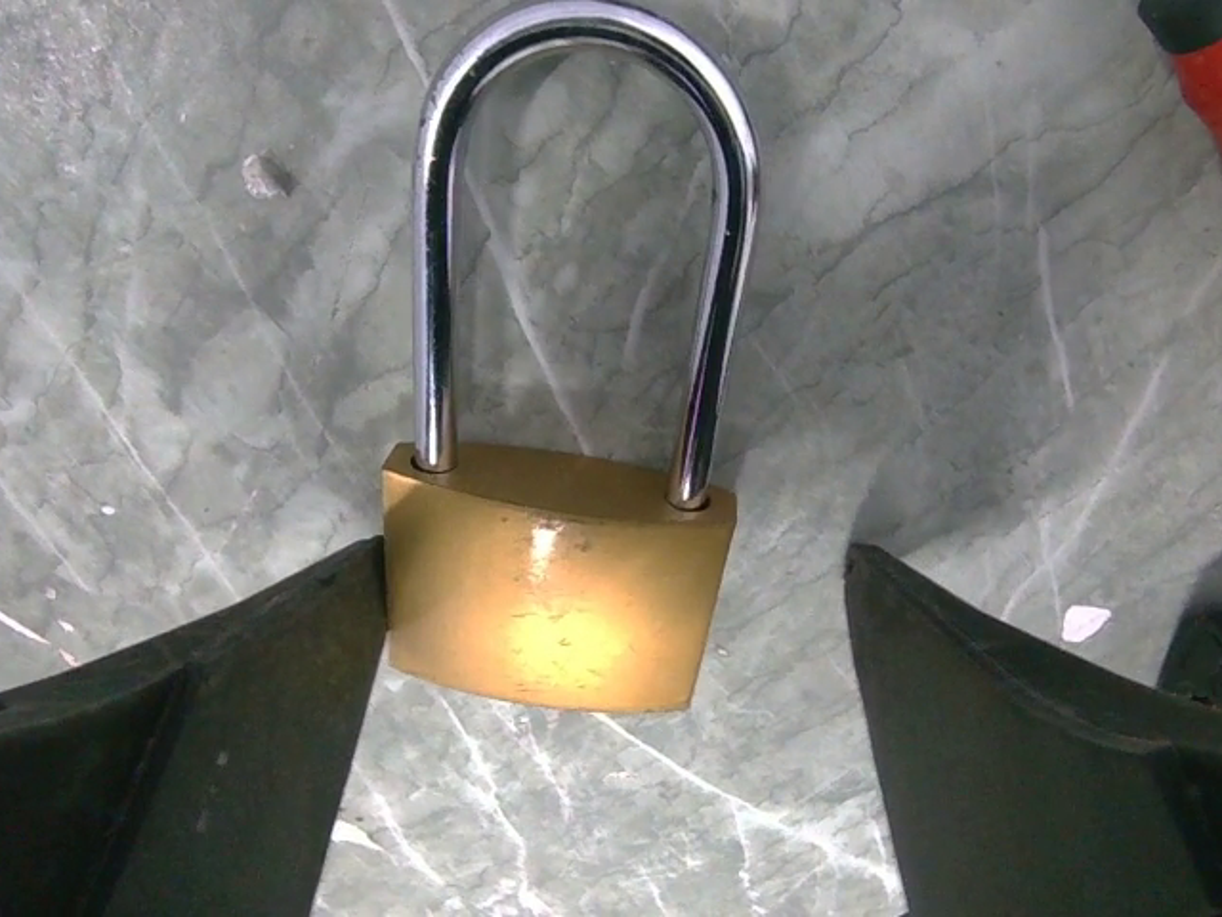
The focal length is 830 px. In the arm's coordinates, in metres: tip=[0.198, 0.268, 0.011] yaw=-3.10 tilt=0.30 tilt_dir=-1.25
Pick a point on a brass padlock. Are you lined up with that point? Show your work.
Brass padlock: pixel (556, 562)
Spot straight below the gripper: (614, 558)
Gap right in the image ≈ -0.007 m
Gap up in the image ≈ 0.012 m
Image right, in the arm's axes = (cos(yaw), sin(yaw)) = (cos(-3.10), sin(-3.10)) = (-0.999, -0.042)
Image up, in the arm's axes = (-sin(yaw), cos(yaw)) = (0.042, -0.999)
Move = gap right × image right + gap up × image up = -0.007 × (-0.999, -0.042) + 0.012 × (0.042, -0.999) = (0.007, -0.012) m
New position = tip + move = (0.198, 0.268) + (0.007, -0.012) = (0.205, 0.256) m
Distance to move = √(0.007² + (-0.012)²) = 0.014 m
Lined up (within 0.02 m)? 0.014 < 0.02, so yes
